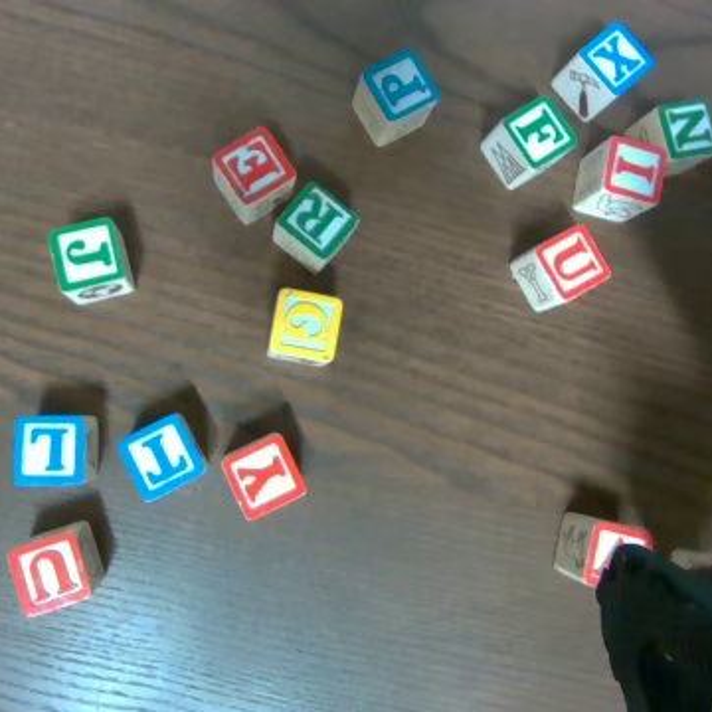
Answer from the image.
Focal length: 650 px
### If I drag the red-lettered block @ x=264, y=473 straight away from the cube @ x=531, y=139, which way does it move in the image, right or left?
left

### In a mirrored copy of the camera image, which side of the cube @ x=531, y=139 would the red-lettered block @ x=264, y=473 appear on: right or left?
right

